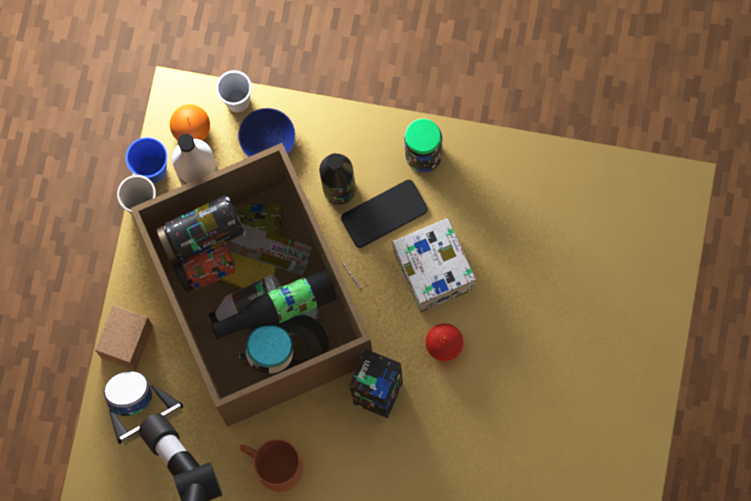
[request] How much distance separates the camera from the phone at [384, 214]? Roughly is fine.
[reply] Approximately 4.3 m.
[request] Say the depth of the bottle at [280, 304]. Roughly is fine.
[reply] Approximately 4.1 m.
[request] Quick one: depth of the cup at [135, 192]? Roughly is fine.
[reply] Approximately 4.3 m.
